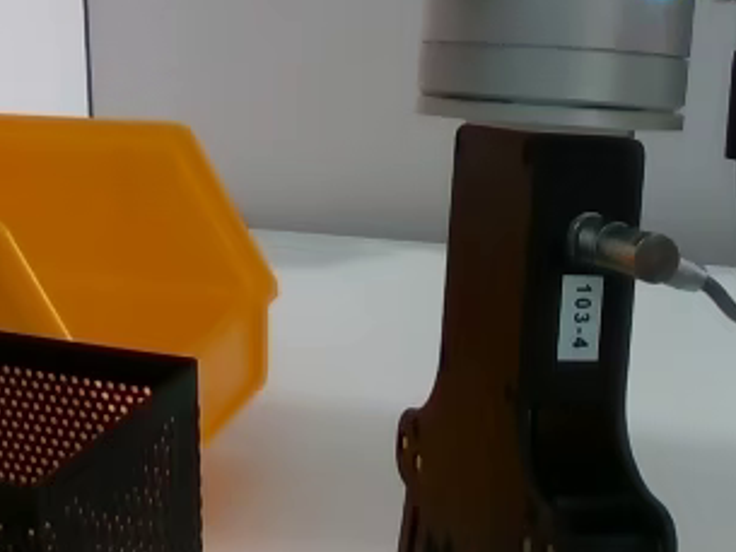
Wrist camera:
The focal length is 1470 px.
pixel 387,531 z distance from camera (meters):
0.496
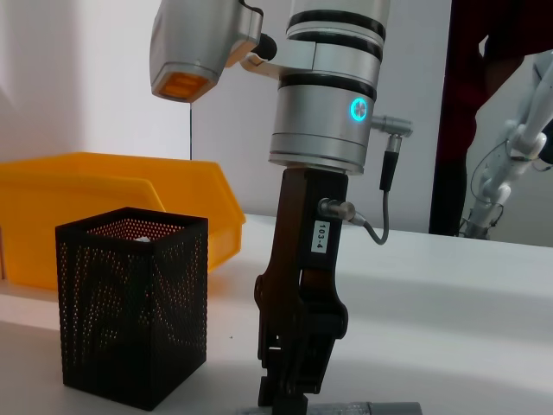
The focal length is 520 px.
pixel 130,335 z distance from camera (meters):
0.324
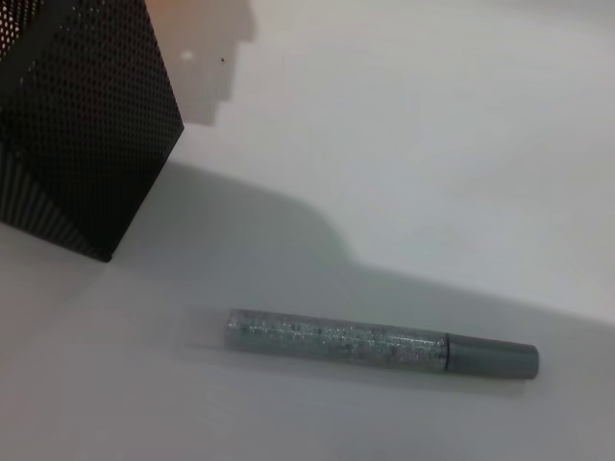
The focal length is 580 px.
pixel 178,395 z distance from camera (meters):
0.220
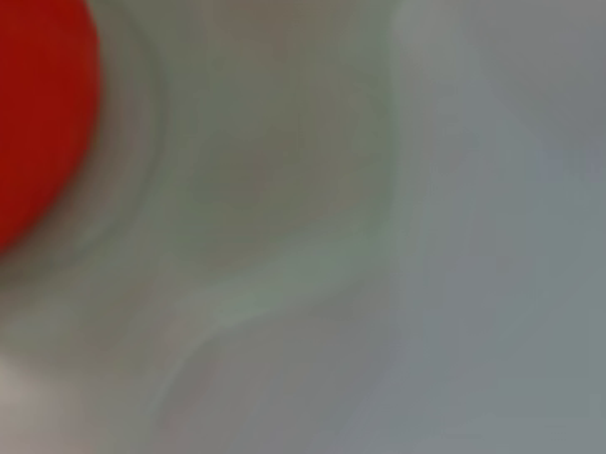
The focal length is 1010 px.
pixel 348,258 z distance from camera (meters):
0.245
